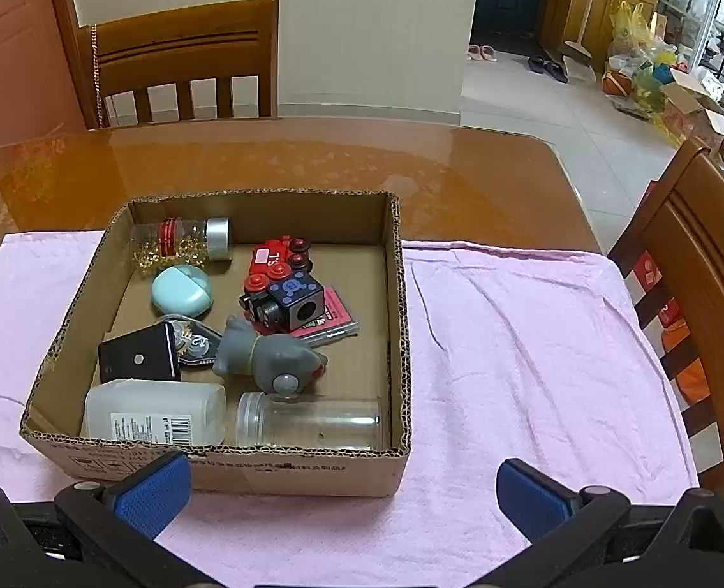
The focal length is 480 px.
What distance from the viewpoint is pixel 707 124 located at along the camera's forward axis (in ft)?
7.19

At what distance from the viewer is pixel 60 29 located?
1.57 metres

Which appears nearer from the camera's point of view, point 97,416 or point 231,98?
point 97,416

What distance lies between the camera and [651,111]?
2.61m

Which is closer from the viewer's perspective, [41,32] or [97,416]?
[97,416]

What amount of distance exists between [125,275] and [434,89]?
1972 mm

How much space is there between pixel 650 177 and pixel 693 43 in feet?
6.06

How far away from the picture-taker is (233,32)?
2.443ft

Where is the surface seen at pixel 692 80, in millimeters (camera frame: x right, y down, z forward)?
(2228, -1524, 2414)

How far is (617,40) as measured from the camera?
110.16 inches

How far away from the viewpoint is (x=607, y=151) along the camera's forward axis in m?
2.19

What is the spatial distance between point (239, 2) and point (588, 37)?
10.662 ft

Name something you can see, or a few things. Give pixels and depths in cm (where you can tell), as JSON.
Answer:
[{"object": "clear jar", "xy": [321, 422]}, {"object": "cardboard box", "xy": [298, 476], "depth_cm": 26.5}]

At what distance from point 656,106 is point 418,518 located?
10.945 ft

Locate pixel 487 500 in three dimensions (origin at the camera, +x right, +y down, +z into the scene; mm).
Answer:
(89, 142, 301)

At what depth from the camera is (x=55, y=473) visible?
0.29 metres

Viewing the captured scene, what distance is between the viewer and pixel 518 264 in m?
0.46

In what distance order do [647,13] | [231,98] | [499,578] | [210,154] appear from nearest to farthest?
[499,578]
[210,154]
[231,98]
[647,13]
